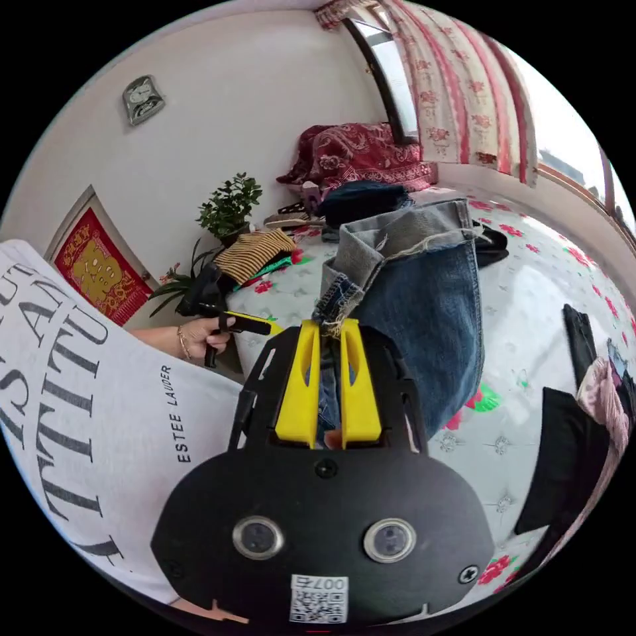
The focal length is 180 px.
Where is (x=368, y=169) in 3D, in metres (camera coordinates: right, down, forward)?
(0.378, -1.194, 1.100)

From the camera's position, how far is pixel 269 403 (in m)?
0.069

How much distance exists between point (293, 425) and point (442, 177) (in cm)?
231.5

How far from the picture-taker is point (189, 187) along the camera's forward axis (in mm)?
1000

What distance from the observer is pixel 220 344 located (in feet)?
1.105

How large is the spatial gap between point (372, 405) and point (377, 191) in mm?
869

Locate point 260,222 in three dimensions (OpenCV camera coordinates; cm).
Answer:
(-50.6, -87.2, 139.3)

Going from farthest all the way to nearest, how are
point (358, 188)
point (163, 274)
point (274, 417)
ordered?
point (163, 274)
point (358, 188)
point (274, 417)

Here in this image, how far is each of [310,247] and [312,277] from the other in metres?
0.300

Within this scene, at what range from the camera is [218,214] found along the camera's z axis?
92.7 centimetres

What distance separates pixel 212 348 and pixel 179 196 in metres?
1.529

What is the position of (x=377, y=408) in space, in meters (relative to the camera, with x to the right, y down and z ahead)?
(0.022, 0.032, 0.066)

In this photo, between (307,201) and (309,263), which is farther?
(307,201)

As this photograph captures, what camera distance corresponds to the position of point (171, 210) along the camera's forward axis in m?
1.012

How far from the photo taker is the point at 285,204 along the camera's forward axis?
1483 millimetres

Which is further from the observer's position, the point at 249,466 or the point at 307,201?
the point at 307,201

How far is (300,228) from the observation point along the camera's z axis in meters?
1.184

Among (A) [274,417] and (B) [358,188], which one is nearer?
(A) [274,417]

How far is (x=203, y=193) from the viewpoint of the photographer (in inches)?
42.94

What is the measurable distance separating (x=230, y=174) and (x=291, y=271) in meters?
1.196

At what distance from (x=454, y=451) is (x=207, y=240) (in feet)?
6.077

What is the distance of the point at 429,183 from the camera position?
1.315 meters

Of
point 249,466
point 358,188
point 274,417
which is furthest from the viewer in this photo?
point 358,188
